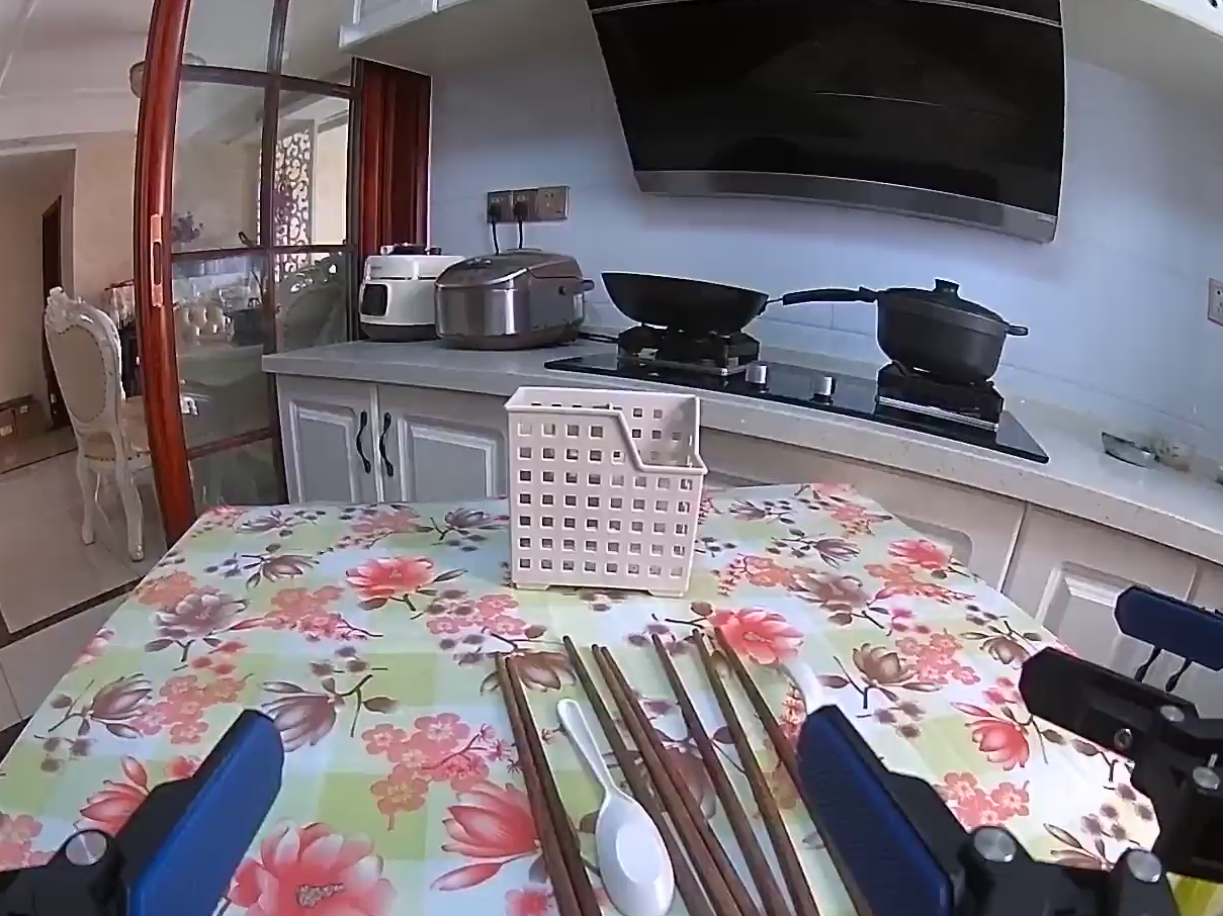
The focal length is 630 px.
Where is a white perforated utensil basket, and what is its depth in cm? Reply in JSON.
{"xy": [605, 493], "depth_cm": 45.8}
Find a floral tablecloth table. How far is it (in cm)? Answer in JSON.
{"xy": [301, 665], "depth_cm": 39.2}
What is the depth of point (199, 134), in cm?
113.3
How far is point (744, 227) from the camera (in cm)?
121.2
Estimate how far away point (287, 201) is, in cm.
143.7
